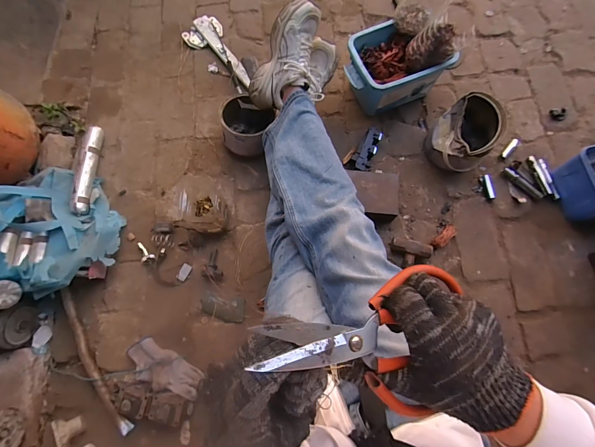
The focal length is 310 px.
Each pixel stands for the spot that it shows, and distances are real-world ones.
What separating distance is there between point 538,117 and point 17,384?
1.54 m

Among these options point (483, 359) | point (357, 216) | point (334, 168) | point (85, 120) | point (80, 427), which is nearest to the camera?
point (483, 359)

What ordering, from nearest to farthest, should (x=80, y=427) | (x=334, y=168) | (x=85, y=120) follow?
(x=334, y=168) → (x=80, y=427) → (x=85, y=120)

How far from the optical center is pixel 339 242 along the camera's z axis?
0.55m

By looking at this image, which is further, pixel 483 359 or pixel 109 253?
pixel 109 253

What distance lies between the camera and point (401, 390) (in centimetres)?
25.0

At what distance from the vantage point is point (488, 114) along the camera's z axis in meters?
0.75

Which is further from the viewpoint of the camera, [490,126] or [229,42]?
[229,42]

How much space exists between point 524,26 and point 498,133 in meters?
0.46

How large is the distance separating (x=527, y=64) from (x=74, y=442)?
1572 mm

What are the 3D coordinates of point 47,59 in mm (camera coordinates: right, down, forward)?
(-823, -541, 1017)

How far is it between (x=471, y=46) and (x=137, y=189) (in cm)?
107.6

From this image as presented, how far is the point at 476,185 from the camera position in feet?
2.76

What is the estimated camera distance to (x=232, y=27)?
100.7 cm

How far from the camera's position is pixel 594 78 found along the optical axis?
33.36 inches

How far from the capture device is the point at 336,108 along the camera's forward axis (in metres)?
0.93

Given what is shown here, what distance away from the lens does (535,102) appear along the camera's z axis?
861 mm

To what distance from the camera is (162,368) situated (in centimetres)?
77.0

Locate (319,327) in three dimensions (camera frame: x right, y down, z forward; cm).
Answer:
(1.7, 7.9, 23.6)

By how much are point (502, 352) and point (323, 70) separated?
732mm

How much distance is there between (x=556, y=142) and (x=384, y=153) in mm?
449

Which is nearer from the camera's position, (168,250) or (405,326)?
(405,326)

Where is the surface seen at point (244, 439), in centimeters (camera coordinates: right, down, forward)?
(-3.6, 14.7, 21.0)
